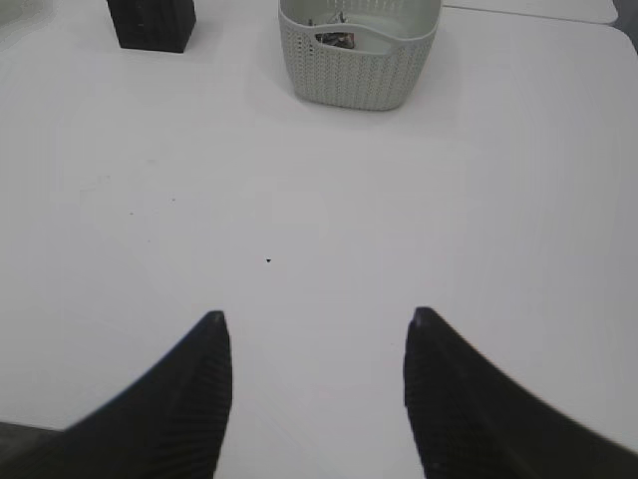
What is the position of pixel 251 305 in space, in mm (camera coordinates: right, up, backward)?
(-52, -63, -366)

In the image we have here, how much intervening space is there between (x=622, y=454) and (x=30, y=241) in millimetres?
421

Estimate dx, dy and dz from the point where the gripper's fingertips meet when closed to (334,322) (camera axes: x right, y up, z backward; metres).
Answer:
(0.011, -0.050, -0.240)

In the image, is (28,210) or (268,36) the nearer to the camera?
(28,210)

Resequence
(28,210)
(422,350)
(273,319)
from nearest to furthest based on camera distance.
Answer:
(422,350) < (273,319) < (28,210)

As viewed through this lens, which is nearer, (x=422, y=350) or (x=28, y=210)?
(x=422, y=350)

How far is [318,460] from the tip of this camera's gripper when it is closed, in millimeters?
221

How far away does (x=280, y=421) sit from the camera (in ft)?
1.043

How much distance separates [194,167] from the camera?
1.467ft

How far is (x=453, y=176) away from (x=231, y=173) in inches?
8.08

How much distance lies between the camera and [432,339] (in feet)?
0.323

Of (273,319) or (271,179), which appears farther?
(271,179)

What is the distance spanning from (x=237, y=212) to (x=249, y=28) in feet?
0.915

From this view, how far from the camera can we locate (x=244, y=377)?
13.14 inches

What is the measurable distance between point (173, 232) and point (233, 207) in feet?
0.176

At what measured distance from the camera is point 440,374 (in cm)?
9.3

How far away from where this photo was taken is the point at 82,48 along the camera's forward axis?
1.785ft

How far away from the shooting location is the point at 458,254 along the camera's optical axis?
404 mm

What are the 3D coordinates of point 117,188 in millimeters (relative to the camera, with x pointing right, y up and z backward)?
(-177, 29, -427)

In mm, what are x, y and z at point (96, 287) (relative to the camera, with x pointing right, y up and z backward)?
(-168, -50, -368)

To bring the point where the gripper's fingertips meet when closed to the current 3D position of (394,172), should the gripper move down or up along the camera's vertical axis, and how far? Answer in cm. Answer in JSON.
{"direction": "up", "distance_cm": 7.1}

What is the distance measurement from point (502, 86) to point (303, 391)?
402mm

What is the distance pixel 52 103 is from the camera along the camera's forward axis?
487 millimetres

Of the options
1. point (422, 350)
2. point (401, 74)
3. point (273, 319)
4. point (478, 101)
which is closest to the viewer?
point (422, 350)

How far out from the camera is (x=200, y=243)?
397mm

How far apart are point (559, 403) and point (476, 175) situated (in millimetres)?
210

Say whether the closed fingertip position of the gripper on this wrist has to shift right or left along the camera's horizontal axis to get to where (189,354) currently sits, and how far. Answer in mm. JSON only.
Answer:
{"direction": "left", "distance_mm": 24}
